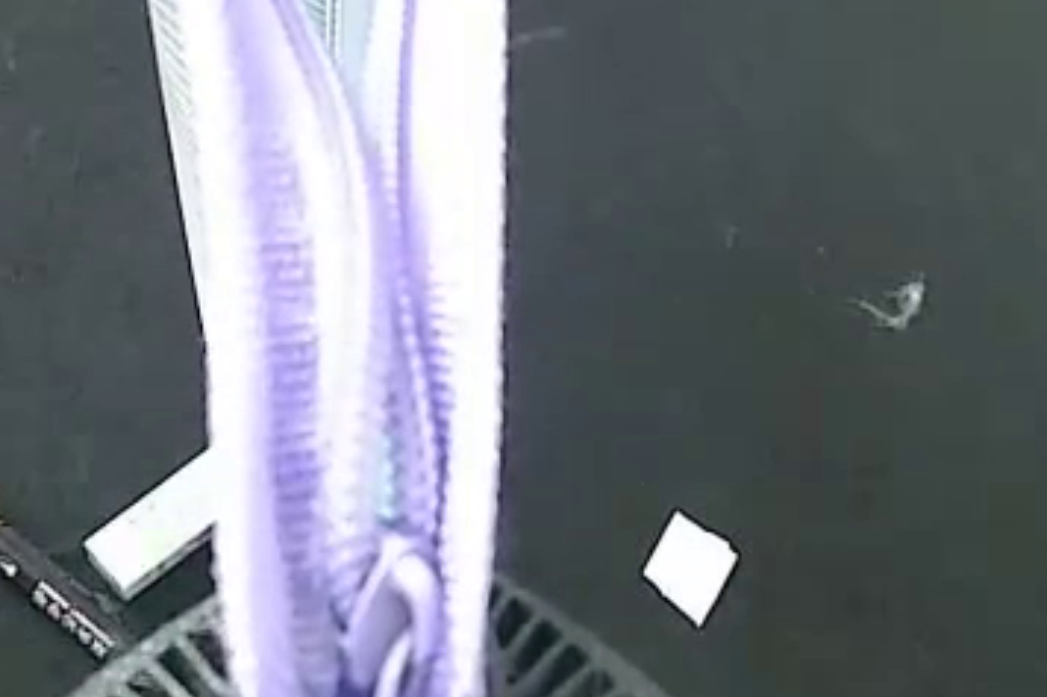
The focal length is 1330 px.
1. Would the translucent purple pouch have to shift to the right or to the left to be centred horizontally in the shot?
right
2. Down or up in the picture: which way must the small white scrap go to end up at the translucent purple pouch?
up
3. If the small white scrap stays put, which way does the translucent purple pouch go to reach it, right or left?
right
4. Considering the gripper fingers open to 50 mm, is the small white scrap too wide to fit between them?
nope
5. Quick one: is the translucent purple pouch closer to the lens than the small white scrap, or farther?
closer
